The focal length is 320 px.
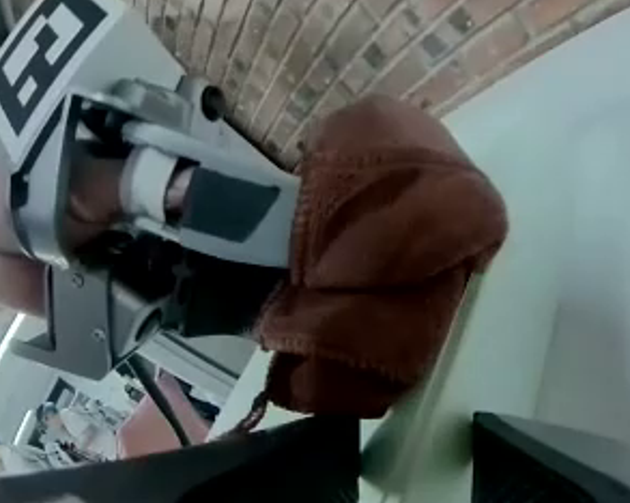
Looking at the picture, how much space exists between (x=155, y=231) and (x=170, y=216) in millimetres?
11

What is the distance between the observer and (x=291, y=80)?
28.08 inches

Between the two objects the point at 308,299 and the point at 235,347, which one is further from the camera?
the point at 235,347

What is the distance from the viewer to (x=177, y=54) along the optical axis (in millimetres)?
859

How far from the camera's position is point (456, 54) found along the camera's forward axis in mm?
452

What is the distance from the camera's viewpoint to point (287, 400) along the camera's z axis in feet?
0.341

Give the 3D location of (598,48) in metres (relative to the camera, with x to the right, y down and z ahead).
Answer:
(0.302, -0.245, 0.239)

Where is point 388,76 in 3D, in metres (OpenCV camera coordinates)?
(0.122, -0.334, 0.565)

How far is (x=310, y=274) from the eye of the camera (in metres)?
0.111

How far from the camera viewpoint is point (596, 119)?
191 mm

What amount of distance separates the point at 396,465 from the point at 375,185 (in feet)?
0.307

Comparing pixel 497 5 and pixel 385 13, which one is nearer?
pixel 497 5

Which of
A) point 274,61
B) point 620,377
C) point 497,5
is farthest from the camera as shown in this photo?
point 274,61

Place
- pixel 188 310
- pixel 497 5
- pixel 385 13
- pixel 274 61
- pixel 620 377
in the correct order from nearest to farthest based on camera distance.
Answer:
1. pixel 620 377
2. pixel 188 310
3. pixel 497 5
4. pixel 385 13
5. pixel 274 61

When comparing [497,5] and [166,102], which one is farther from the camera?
[497,5]

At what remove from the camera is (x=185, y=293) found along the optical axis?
0.580ft

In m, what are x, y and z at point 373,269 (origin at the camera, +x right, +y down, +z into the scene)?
(0.019, 0.006, 0.107)

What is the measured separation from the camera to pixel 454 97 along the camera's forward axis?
51.4cm

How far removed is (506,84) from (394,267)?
468 millimetres

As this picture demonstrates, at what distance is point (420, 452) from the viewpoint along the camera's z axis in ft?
0.297

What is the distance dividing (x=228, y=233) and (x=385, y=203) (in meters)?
0.053

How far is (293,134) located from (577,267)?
0.812 m

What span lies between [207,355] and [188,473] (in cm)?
71.2
